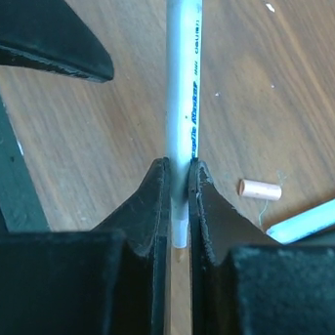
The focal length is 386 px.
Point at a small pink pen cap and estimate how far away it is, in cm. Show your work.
Position in the image: (260, 189)
Edge pixels: (239, 186), (281, 193)
Size in the image = sqrt((281 - 239)^2 + (193 - 186)^2) = 43 px
Real size ≈ 3.3 cm
Distance = focal length * real size / size in the image = 386 * 3.3 / 43 = 29.6 cm
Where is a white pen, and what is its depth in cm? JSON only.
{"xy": [185, 76], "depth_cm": 14.0}
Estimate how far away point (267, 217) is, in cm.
30.2
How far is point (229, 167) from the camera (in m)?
0.303
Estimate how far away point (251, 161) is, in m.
0.305
